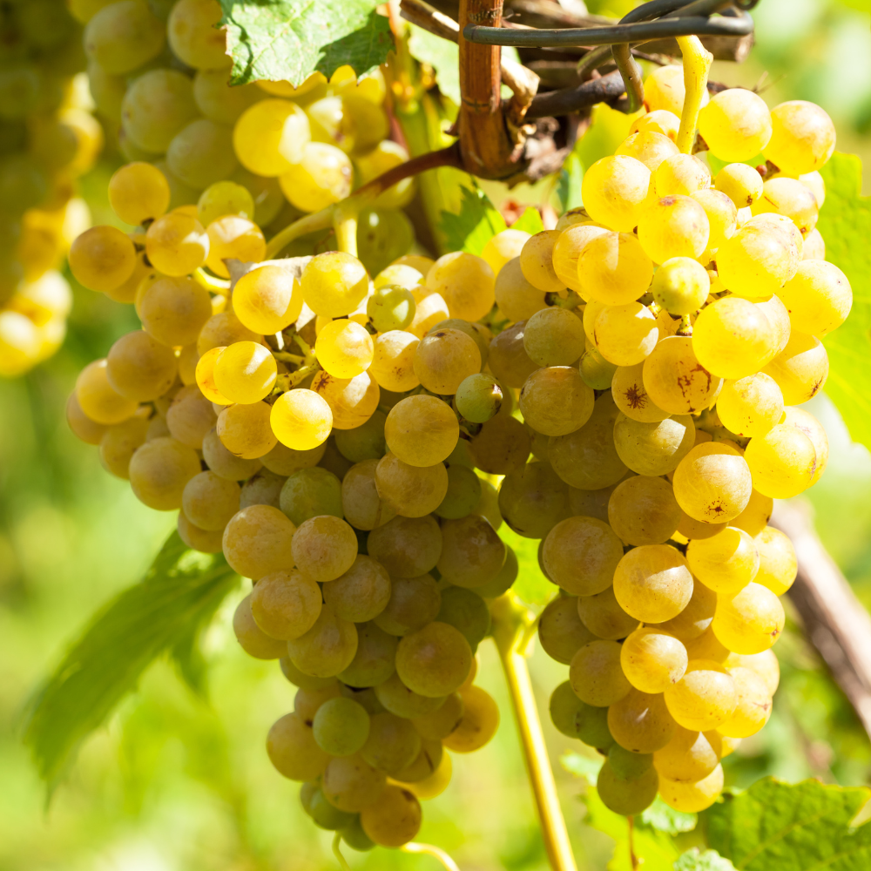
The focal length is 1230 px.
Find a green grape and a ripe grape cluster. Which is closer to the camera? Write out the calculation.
Green grape: pixel (158, 109), depth ≈ 28.4 cm
Ripe grape cluster: pixel (673, 433), depth ≈ 20.8 cm
Depths: 20.8 < 28.4
Closer: ripe grape cluster
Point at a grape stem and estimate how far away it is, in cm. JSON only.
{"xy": [692, 89], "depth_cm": 21.9}
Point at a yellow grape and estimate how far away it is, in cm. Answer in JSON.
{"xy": [732, 338], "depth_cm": 19.7}
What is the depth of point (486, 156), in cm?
26.7
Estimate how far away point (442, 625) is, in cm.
23.0
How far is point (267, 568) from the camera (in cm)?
22.4
